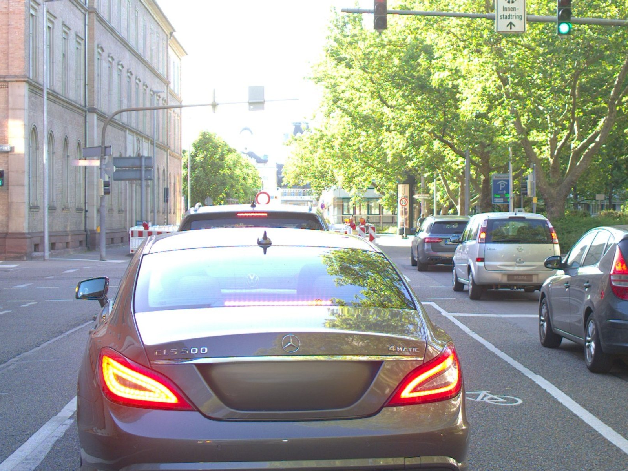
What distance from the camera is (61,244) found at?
147 feet

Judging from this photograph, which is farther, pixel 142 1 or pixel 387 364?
pixel 142 1

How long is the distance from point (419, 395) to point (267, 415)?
674mm

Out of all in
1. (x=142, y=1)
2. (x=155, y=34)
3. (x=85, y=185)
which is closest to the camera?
(x=85, y=185)

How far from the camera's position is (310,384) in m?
5.71

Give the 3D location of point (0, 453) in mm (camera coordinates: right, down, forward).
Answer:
(-2039, 1411, 8748)

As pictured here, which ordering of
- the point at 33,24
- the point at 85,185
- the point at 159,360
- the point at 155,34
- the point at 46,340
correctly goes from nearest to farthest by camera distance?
the point at 159,360 → the point at 46,340 → the point at 33,24 → the point at 85,185 → the point at 155,34

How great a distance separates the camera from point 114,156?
59.4 metres

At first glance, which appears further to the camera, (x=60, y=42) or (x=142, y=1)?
(x=142, y=1)

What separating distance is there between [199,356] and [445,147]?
6529 cm

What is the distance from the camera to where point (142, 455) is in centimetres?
557

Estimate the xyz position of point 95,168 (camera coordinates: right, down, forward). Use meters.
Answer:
(-9.12, -2.77, 56.09)

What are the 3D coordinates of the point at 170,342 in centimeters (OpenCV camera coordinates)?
(-61, 45, 574)

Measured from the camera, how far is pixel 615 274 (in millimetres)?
13107

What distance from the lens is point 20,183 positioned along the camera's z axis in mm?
44338

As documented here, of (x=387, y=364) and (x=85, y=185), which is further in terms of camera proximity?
(x=85, y=185)

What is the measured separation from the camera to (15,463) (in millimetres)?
8386

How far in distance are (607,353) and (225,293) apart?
726 centimetres

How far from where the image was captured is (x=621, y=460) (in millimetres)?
8472

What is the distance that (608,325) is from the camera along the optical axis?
13120mm

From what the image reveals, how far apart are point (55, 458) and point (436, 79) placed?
189 feet

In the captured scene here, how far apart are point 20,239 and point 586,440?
121ft

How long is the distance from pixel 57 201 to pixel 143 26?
23320 mm
